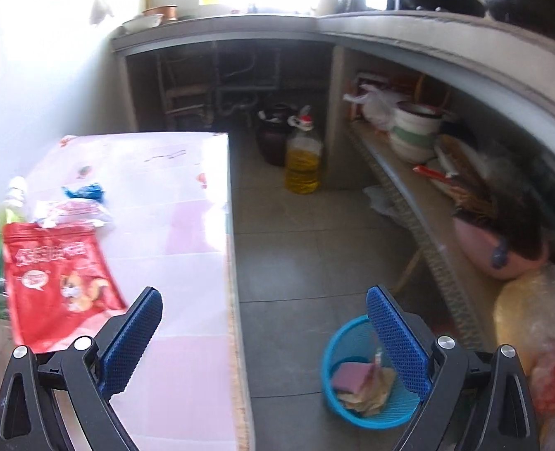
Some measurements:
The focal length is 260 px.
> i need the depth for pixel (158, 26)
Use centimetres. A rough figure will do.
77 cm
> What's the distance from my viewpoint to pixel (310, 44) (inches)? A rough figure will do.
44 in
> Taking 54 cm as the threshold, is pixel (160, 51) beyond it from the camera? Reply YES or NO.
YES
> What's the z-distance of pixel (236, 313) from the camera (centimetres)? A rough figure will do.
23 cm
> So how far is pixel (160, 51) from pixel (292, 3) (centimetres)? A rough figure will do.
84 cm
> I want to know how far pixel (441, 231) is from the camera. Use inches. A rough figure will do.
19 in
